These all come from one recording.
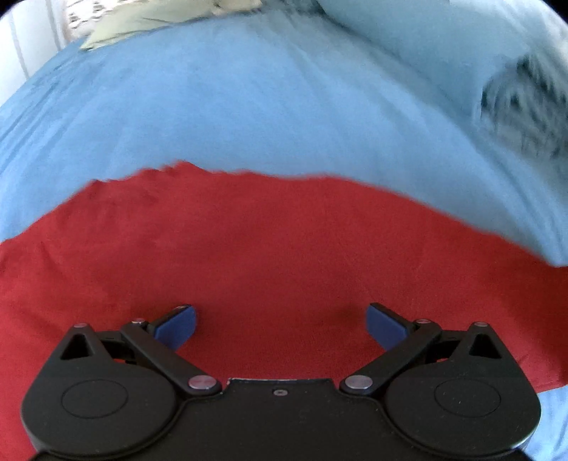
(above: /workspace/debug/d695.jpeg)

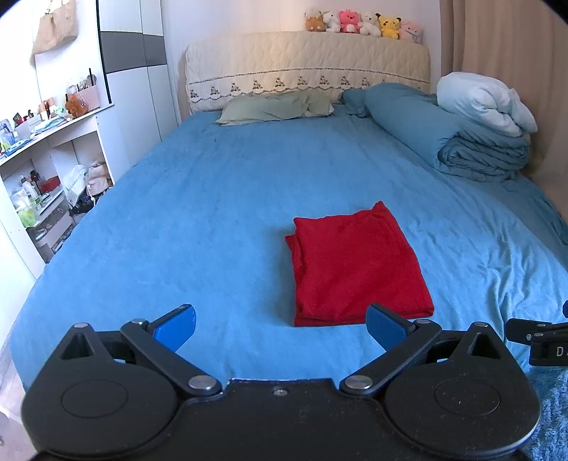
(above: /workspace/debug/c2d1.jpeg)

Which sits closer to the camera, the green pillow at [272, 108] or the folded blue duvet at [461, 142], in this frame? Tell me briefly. The folded blue duvet is in front.
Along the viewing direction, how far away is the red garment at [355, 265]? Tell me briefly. The red garment at [355, 265] sits about 422 millimetres away.
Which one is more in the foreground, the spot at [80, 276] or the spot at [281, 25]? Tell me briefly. The closer one is the spot at [80, 276].
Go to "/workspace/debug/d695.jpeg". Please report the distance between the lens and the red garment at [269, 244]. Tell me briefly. It's 165 millimetres away.
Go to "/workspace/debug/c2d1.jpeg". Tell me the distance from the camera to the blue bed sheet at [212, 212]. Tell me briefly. 613 millimetres.
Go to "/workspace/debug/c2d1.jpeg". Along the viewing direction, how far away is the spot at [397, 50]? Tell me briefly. It's roughly 1406 millimetres from the lens.
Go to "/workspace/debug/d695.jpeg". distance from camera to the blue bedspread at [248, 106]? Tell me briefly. Its depth is about 252 millimetres.
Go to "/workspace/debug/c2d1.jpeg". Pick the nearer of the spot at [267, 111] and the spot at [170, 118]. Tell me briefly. The spot at [267, 111] sits closer.
